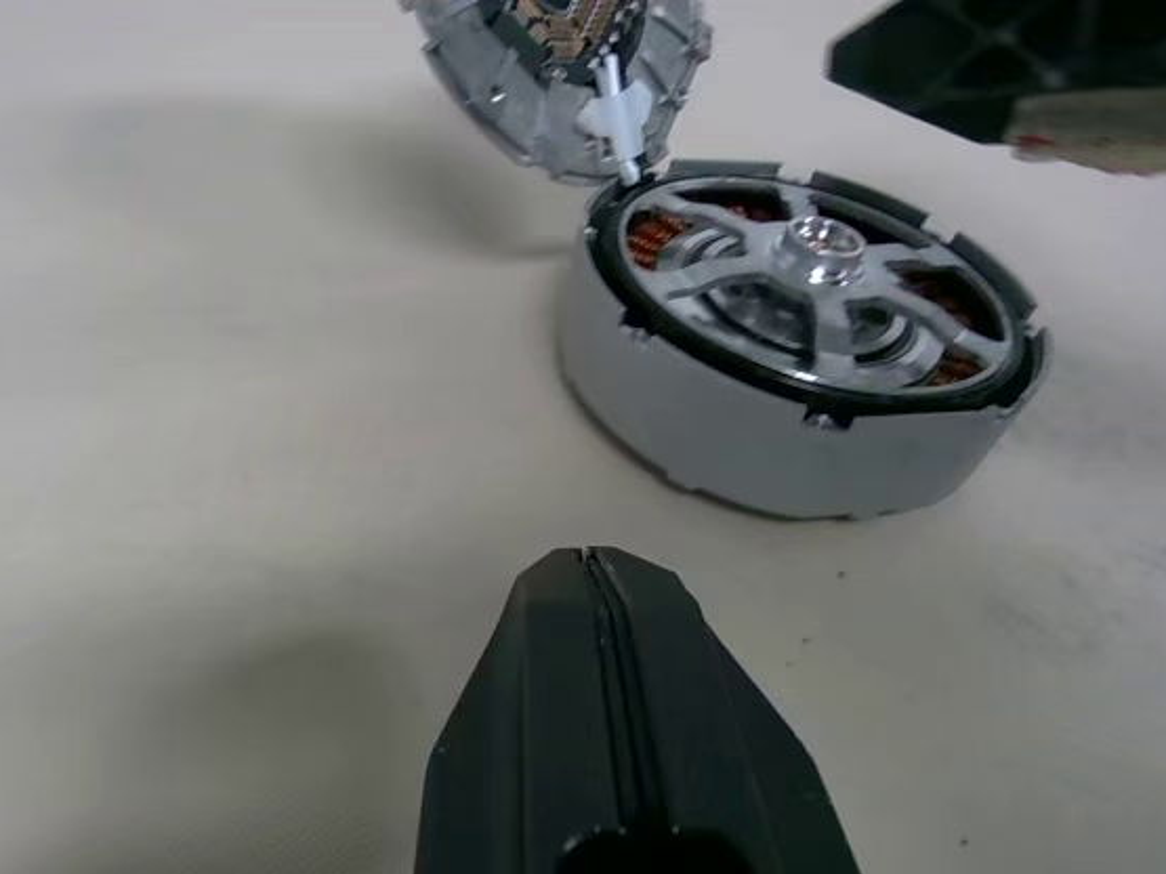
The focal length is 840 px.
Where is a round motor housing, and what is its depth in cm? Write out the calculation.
Pixel: (803, 356)
Edges: (569, 275), (1017, 411)
Apparent size = sqrt((1017 - 569)^2 + (411 - 275)^2) = 468 px
True size ≈ 8.5 cm
Distance = focal length * true size / apparent size = 840 * 8.5 / 468 = 15.3 cm
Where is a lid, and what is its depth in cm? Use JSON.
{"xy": [574, 85], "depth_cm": 17.3}
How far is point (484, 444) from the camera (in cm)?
16.0
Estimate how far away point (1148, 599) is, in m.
0.152
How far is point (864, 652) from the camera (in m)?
0.138
